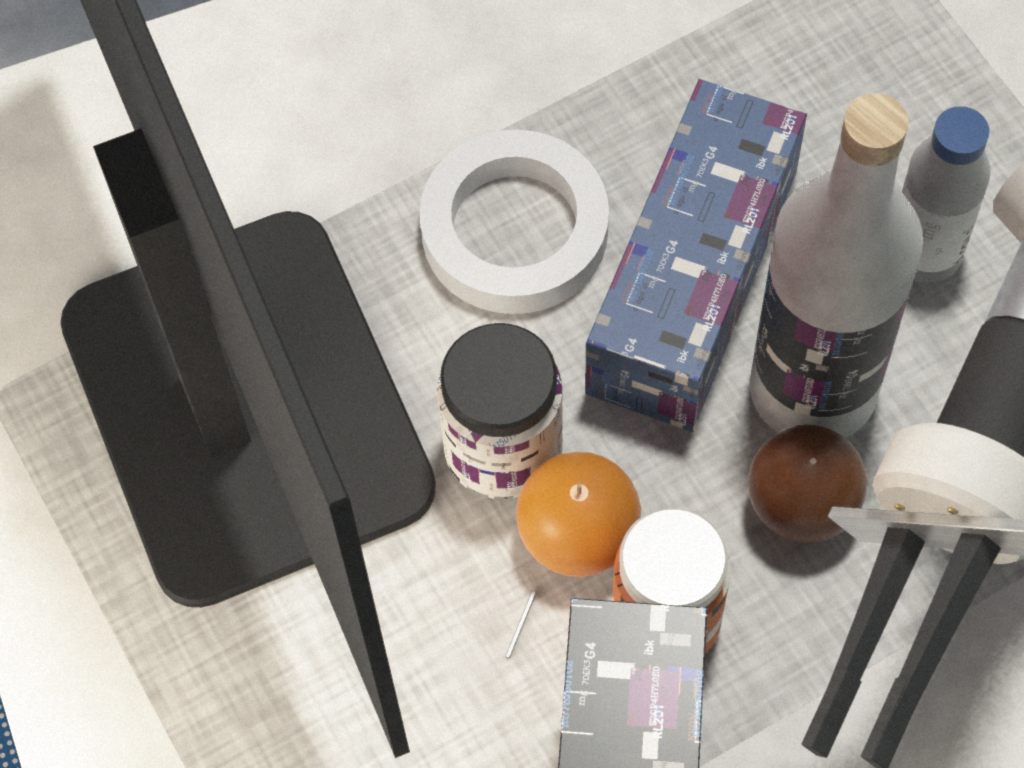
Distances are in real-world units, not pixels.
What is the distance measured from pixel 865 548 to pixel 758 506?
75mm

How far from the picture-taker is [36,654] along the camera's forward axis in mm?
1289

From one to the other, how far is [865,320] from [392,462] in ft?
0.980

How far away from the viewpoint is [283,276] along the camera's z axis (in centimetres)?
137.3

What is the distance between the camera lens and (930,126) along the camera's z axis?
4.651ft

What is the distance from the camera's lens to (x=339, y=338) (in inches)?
53.35

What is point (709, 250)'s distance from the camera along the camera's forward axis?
1.304 metres

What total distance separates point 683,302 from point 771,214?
9.2 centimetres

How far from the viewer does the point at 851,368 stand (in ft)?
4.057

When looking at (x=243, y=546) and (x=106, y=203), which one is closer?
(x=243, y=546)

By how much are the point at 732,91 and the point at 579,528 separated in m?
0.287

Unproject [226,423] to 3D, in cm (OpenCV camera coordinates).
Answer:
(-16.2, 2.2, 129.5)

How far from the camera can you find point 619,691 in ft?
3.603

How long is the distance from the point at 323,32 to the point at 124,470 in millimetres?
323

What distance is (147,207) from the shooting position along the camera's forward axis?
3.564 feet

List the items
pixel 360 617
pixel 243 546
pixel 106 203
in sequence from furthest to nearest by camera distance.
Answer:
pixel 106 203
pixel 243 546
pixel 360 617

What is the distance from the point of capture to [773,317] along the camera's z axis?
1.228m

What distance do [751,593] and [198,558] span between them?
0.315 metres

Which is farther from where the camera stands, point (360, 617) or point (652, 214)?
point (652, 214)

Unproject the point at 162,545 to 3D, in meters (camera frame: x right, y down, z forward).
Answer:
(-0.200, 0.092, 1.303)

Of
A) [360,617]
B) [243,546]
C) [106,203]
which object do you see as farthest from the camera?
[106,203]

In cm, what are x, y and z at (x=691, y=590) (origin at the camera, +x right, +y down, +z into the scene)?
(9.4, 10.8, 118.9)
